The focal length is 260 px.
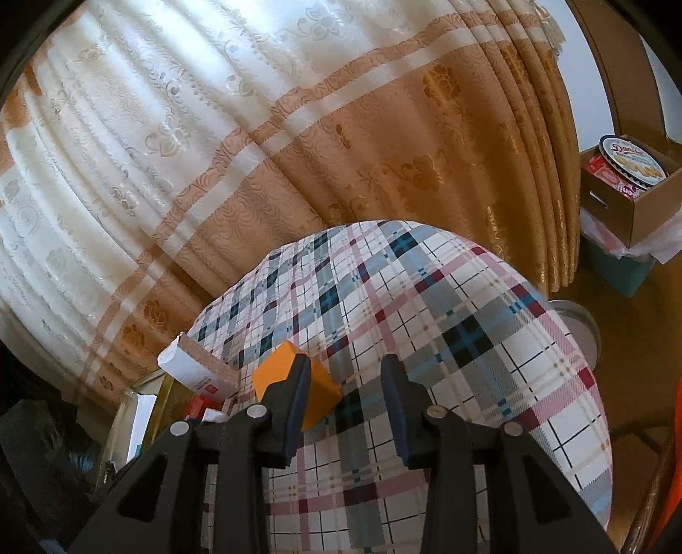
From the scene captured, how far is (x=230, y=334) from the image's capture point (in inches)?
12.73

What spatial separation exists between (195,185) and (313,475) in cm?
42.7

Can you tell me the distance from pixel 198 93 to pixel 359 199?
12.31 inches

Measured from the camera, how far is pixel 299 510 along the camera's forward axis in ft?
0.379

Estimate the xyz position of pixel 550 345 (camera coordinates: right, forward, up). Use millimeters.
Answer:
(96, 93, -24)

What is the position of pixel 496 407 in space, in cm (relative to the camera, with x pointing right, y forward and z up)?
(6.8, 9.4, -5.0)

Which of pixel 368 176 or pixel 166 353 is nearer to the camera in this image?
pixel 166 353

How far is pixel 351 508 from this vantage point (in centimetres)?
10.2

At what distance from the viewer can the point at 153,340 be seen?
1.988ft

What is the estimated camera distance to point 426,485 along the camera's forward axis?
9.0cm

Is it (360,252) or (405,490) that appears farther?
(360,252)

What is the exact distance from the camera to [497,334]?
0.116 meters

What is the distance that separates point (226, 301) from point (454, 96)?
1.845 feet

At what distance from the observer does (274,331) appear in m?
0.257

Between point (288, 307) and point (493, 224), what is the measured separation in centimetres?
54.0

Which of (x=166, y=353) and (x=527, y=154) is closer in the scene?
(x=166, y=353)

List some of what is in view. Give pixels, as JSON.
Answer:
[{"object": "cardboard box", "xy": [631, 205]}, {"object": "orange cube", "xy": [273, 375]}]

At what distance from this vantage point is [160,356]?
0.653 ft
